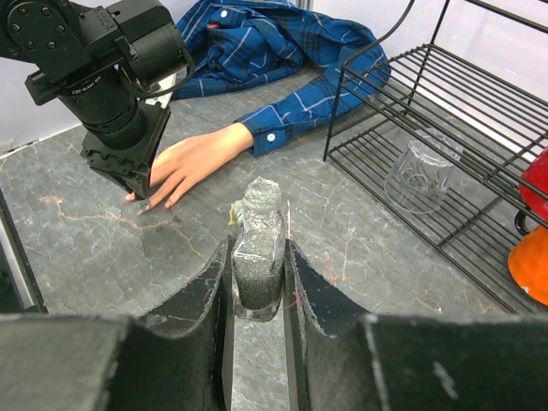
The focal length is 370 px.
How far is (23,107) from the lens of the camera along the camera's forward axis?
24.29 inches

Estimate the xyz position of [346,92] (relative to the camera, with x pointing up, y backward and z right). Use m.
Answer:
(0.193, -0.624, 0.124)

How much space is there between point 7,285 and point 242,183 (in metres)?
0.324

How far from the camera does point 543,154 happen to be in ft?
1.141

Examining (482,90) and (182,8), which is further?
(182,8)

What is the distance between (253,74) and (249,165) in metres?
0.221

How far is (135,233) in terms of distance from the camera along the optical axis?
0.493 m

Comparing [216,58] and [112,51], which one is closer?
[112,51]

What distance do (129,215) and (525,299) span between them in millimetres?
522

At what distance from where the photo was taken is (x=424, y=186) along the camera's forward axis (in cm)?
48.3

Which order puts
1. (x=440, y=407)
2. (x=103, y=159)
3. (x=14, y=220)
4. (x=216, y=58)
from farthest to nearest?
1. (x=216, y=58)
2. (x=14, y=220)
3. (x=103, y=159)
4. (x=440, y=407)

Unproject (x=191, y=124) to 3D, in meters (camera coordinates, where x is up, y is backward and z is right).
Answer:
(0.142, -0.637, -0.144)

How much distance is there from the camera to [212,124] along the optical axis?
0.639m

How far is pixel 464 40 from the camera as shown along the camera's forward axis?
617 mm

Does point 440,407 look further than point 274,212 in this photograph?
No

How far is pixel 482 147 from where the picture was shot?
0.619 meters

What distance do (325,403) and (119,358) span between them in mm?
43

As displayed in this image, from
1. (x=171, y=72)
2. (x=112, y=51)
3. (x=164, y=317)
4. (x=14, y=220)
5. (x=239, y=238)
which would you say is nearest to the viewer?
(x=164, y=317)

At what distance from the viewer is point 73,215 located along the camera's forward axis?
50.8 centimetres

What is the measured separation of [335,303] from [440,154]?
15.66 inches

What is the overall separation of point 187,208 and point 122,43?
0.262 metres

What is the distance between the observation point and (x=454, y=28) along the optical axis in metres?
0.621

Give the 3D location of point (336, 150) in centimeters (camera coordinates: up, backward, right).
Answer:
(8.9, -59.6, 10.1)
